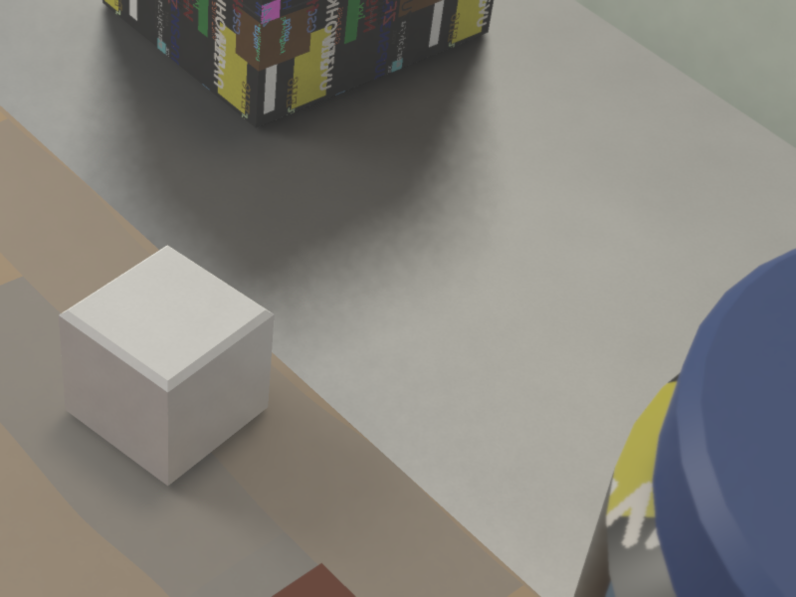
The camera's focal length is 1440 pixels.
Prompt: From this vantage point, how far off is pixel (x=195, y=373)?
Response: 29.0 centimetres

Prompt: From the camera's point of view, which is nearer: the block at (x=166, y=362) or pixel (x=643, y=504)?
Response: pixel (x=643, y=504)

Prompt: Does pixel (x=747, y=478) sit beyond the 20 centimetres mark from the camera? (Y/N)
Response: N

